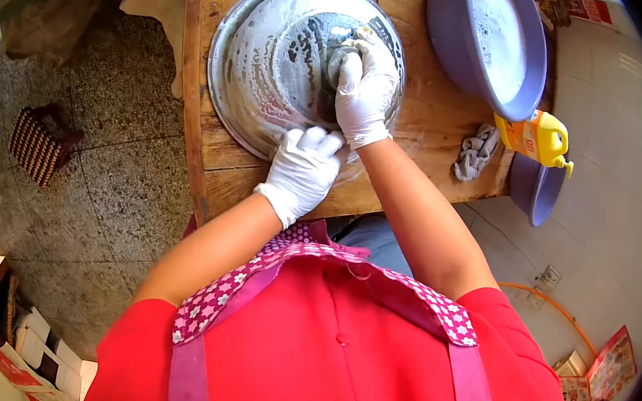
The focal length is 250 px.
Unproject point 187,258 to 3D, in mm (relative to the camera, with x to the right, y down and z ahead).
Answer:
(-146, 63, 241)

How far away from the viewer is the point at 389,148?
0.284 m

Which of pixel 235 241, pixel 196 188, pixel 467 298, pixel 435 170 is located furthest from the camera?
pixel 435 170

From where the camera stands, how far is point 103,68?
25.64 inches

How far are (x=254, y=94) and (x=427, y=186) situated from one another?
23.3cm

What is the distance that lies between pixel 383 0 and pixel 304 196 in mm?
378

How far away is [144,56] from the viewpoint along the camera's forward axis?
0.716 metres

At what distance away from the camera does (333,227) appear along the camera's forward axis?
80.5 centimetres

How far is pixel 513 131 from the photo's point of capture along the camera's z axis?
0.483 meters

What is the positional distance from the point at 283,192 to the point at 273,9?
24.2 centimetres

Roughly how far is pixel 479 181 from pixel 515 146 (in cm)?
15.6

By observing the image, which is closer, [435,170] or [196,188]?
[196,188]

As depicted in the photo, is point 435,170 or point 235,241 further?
point 435,170

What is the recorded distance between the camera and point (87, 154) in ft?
2.544

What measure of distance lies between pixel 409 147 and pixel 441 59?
0.199m

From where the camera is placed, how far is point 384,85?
26.9cm

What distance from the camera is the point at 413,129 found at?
0.464 m

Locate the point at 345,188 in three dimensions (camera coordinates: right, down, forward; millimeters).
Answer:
(46, -22, 468)

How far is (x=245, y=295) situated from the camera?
14.5 cm

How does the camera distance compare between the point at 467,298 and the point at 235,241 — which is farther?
the point at 235,241

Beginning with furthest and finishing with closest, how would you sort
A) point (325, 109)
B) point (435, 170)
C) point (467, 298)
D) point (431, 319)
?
1. point (435, 170)
2. point (325, 109)
3. point (467, 298)
4. point (431, 319)

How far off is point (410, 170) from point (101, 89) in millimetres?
1202

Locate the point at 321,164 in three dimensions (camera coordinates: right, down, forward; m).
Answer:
(0.001, -0.043, 0.300)
